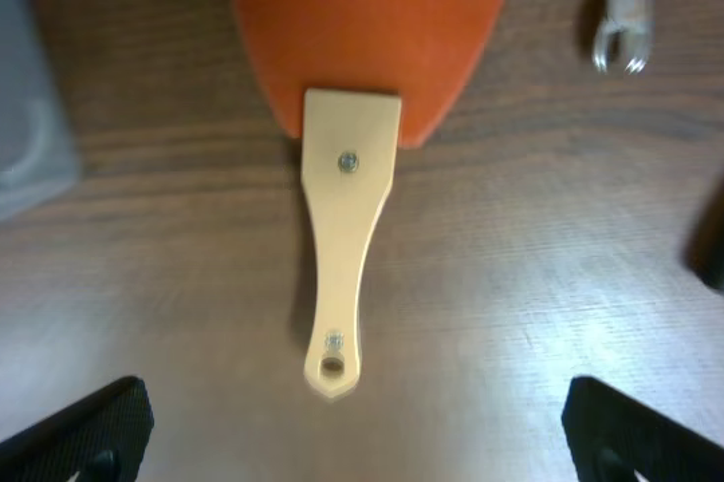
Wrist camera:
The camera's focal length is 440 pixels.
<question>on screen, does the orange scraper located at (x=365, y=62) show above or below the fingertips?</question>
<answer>above</answer>
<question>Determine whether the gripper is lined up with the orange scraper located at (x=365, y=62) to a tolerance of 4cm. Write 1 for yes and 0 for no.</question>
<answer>0</answer>
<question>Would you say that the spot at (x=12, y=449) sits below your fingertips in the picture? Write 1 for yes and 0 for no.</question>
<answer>1</answer>
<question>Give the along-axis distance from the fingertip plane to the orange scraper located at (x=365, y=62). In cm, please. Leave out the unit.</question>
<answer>9.4</answer>
